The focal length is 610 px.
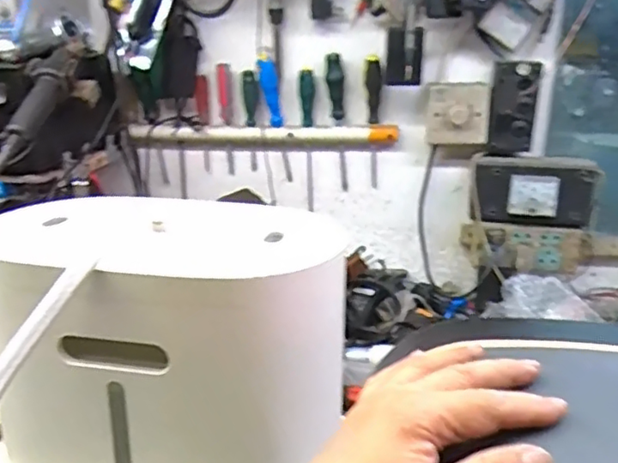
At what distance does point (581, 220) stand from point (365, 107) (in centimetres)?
37.1

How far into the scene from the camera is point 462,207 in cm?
99.3

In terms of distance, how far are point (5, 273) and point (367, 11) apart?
2.094 ft

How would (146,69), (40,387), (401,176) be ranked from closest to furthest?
(40,387) → (146,69) → (401,176)

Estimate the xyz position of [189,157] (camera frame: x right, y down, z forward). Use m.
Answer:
(-0.204, -0.127, 1.041)

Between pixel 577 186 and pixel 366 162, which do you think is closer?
pixel 577 186

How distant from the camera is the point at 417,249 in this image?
1.044 metres

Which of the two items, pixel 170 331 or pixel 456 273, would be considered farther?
pixel 456 273

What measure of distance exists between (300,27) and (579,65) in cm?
41.2

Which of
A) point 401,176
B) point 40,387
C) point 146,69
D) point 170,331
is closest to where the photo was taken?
point 170,331

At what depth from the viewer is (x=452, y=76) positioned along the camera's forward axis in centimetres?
92.6

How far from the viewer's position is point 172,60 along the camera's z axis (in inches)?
36.54

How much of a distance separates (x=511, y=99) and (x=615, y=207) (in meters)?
0.315

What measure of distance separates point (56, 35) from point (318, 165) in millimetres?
435

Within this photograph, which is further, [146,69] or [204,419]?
[146,69]

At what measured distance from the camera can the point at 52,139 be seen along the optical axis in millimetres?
774

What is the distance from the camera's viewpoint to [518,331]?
43.1 cm

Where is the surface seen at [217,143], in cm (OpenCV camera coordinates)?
(-15.1, -14.5, 100.9)

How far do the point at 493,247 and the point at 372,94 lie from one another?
0.975ft

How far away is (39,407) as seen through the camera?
1.837ft

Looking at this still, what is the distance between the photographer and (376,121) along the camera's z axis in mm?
970

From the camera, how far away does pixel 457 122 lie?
907mm

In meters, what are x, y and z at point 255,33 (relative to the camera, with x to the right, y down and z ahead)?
(-0.081, -0.300, 0.928)
